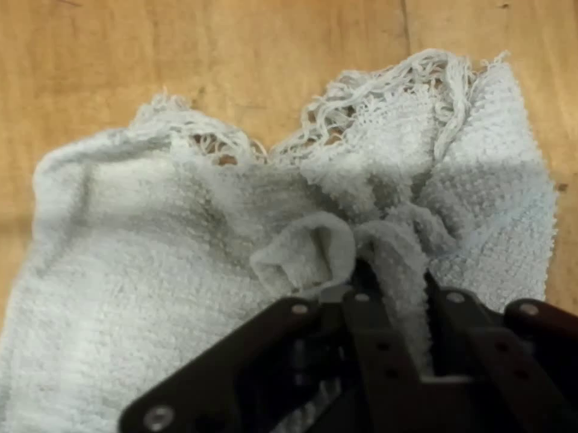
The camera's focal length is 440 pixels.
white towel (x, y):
(115, 289)
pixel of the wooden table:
(97, 54)
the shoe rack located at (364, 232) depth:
Not visible.
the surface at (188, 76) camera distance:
0.177 meters.
